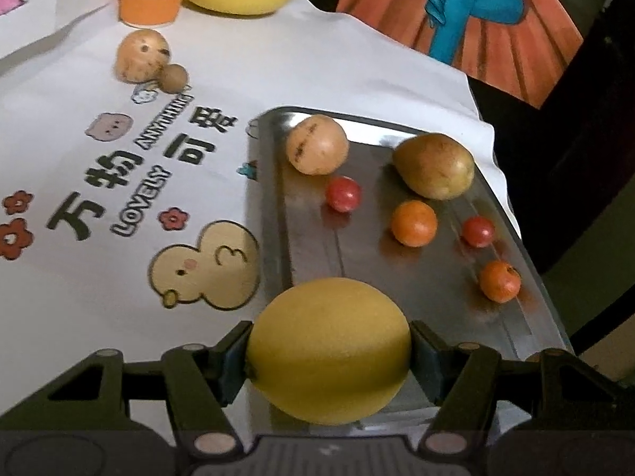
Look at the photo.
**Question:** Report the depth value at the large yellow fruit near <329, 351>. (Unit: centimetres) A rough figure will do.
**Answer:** 12 centimetres.

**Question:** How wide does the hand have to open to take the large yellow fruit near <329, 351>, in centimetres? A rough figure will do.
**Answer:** 5 centimetres.

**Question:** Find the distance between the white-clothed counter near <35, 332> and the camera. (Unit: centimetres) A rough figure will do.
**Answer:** 15 centimetres.

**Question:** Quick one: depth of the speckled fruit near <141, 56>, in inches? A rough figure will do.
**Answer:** 11 inches.

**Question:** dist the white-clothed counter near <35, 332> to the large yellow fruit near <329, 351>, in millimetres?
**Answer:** 151 millimetres.

